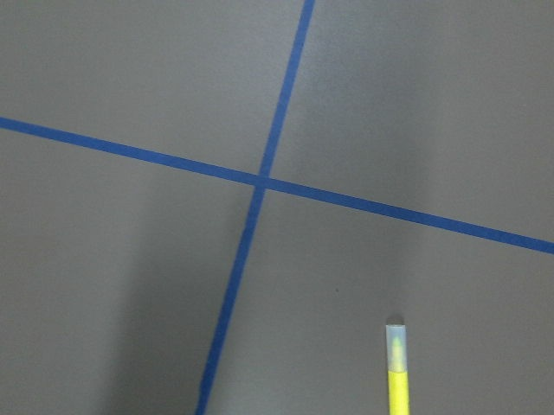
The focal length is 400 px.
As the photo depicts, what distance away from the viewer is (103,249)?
34.0 centimetres

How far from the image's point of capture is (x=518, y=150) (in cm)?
35.9

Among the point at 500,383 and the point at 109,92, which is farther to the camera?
the point at 109,92

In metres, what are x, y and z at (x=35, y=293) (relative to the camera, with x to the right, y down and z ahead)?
(-0.202, 0.073, 0.333)

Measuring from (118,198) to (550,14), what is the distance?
1.453ft

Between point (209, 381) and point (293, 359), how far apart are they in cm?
7.0

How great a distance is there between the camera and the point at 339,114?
0.36 m

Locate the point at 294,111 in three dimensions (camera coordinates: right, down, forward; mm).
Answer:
(16, -86, 363)

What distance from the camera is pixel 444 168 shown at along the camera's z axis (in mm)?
356

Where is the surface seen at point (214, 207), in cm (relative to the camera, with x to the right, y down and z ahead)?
(-5.5, 0.1, 34.7)

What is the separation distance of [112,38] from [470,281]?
1.277ft

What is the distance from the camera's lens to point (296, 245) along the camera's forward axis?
0.34m

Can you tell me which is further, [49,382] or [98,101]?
[98,101]

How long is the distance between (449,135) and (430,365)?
0.20 metres

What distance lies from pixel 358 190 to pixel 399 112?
0.08 metres

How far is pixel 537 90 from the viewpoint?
36.9cm

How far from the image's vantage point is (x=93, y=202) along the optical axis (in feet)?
1.14

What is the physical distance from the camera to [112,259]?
339 millimetres

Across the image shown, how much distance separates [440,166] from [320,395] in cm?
22.1

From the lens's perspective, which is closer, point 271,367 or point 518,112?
point 271,367

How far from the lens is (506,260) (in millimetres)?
343
